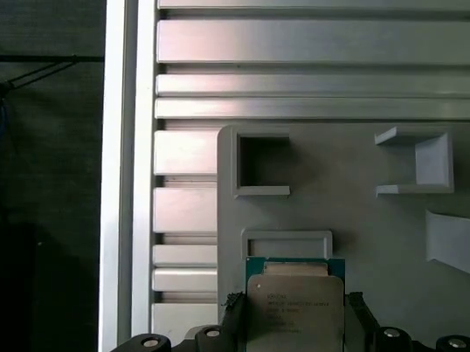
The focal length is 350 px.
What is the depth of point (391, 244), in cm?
23.2
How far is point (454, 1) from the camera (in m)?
0.247
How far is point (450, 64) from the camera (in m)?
0.245
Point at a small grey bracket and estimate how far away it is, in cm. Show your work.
Position in the image: (278, 244)
Edges: (242, 245), (331, 245)
Apparent span = 331 - 242 = 89 px
True span ≈ 5.6 cm
Distance from the camera = focal length × true span / apparent span = 350 × 5.6 / 89 = 22.0 cm
